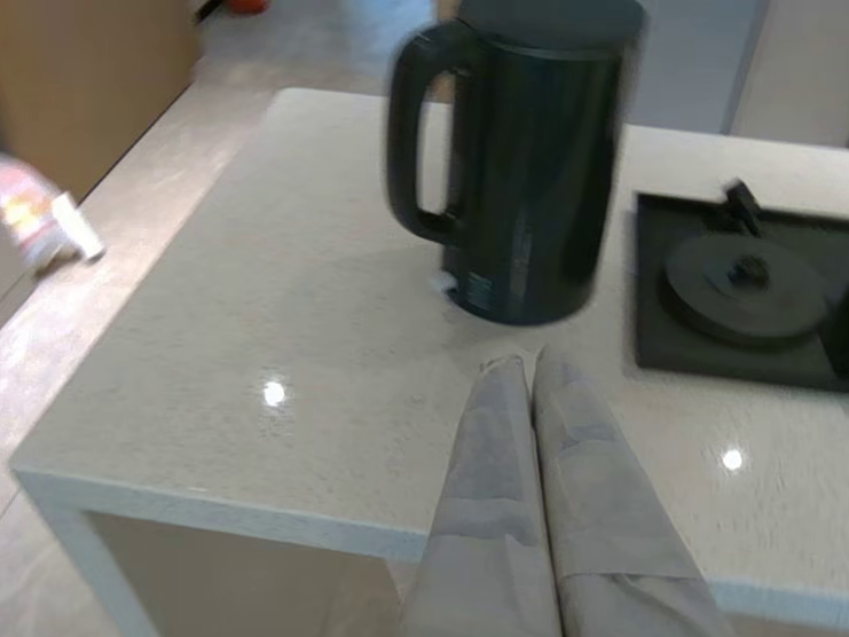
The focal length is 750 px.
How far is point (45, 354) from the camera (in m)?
1.77
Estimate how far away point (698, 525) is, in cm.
49.9
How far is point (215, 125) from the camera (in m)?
2.47
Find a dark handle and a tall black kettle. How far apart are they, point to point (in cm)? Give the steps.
Dark handle: at (431, 55), depth: about 45.9 cm
Tall black kettle: at (537, 55), depth: about 46.2 cm
Difference across the image: about 6.6 cm
Depth difference = 46.2 - 45.9 = 0.3 cm
Straight-line distance = sqrt(difference across the image^2 + depth difference^2) = sqrt(6.6^2 + 0.3^2) = 6.6 cm
